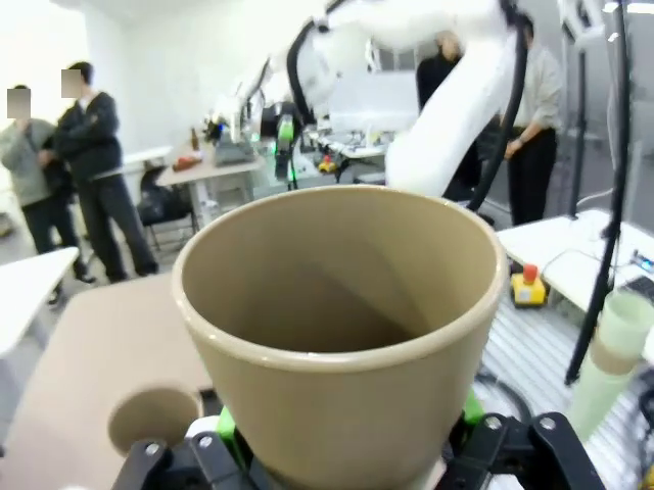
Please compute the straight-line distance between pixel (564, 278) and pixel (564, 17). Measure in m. 0.79 m
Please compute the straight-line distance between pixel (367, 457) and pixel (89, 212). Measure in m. 2.53 m
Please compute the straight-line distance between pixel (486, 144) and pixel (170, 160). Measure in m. 2.66 m
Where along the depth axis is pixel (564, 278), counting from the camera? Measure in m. 0.79 m
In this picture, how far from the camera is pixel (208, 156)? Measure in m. 2.14 m
